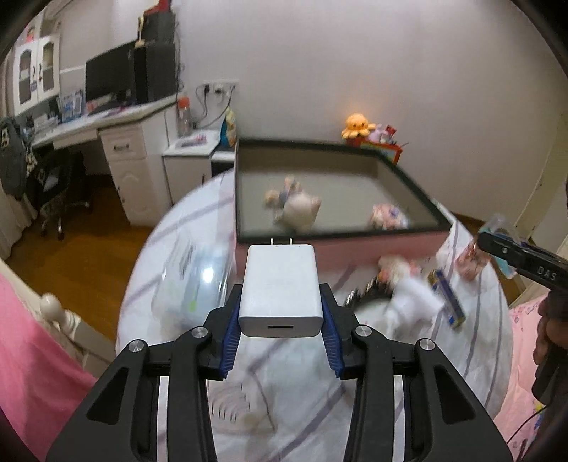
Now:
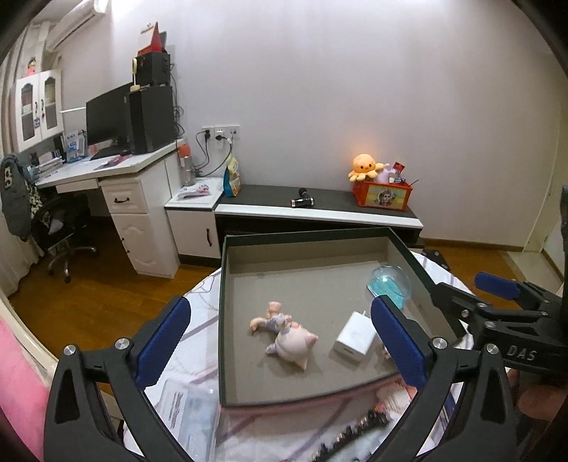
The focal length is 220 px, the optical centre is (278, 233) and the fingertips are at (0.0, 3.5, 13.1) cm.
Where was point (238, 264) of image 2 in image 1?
[246, 165]
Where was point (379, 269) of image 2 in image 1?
[370, 180]
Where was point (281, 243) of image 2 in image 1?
[286, 148]
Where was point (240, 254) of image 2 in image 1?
[249, 157]
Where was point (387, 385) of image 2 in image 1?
[387, 254]
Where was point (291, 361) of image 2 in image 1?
[298, 226]
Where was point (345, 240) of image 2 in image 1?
[342, 154]
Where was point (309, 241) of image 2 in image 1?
[310, 149]
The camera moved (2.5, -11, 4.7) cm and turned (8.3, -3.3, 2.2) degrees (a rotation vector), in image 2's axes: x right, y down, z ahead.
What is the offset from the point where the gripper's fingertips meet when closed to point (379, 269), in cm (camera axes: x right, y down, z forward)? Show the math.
Match in image 1: (370, 180)
Lens distortion: too large to triangulate
Depth by eye ≈ 33.0 cm
Right of the camera ≈ 16.5 cm
Down from the camera ≈ 5.8 cm
From the fingertips = (right, down, depth) - fingertips = (16.5, 5.8, 33.0) - (0.0, 3.5, 13.1) = (16.5, 2.3, 19.9) cm
Would the fingertips close on that exact spot? no
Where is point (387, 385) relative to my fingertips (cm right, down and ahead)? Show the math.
Match in image 1: (387, 254)
Lens distortion: too large to triangulate
Depth by eye ≈ 17.0 cm
Right of the camera ≈ 11.5 cm
Down from the camera ≈ 16.1 cm
From the fingertips = (right, down, depth) - fingertips = (11.5, 16.1, 17.0) - (0.0, 3.5, 13.1) = (11.5, 12.6, 3.9) cm
Would the fingertips close on that exact spot? no
